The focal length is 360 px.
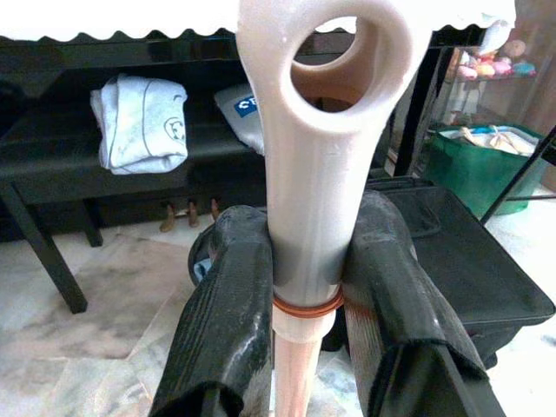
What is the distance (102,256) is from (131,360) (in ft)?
1.232

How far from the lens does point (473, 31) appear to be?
2.422ft

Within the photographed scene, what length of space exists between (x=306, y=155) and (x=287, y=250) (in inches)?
1.10

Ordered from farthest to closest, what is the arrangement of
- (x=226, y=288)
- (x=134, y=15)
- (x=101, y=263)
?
(x=101, y=263) → (x=134, y=15) → (x=226, y=288)

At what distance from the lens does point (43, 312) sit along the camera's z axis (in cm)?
89.7

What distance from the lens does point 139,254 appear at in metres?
1.061

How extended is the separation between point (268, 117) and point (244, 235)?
3.1 centimetres

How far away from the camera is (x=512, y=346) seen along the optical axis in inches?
33.15

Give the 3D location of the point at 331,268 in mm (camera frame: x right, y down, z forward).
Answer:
(12, 15, 85)

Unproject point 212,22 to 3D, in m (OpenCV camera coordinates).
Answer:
(-0.121, -0.322, 0.609)

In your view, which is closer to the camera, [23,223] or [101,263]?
[23,223]

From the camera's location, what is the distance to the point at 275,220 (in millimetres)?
80

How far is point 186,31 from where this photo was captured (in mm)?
610

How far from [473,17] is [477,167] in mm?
532

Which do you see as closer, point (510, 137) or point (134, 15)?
point (134, 15)

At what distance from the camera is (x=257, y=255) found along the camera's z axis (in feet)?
0.249

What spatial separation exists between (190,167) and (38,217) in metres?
0.352

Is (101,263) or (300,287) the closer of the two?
(300,287)

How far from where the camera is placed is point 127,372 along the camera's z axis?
78.3 centimetres

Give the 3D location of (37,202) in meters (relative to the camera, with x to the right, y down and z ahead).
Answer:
(-0.481, -0.005, 0.684)

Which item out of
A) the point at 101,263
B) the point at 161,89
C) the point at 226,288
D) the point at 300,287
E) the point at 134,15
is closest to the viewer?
the point at 226,288

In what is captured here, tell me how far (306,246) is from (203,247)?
65.5 cm

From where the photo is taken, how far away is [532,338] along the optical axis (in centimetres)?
86.1
